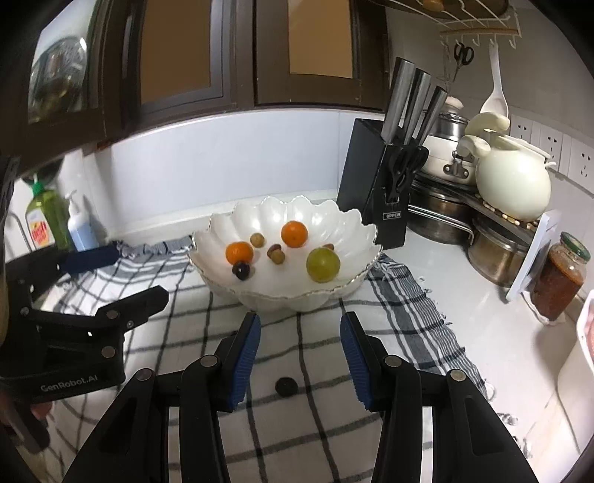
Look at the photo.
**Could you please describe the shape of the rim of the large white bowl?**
The rim of the bowl is wavy and scalloped, like the edge of a flower.

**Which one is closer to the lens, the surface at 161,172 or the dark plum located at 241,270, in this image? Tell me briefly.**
The dark plum located at 241,270.

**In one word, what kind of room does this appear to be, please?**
Kitchen

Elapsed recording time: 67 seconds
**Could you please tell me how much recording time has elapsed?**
The elapsed recording time is 67 seconds.

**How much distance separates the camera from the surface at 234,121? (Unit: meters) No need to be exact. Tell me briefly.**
It's 0.39 m away.

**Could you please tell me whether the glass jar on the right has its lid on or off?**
Lid on

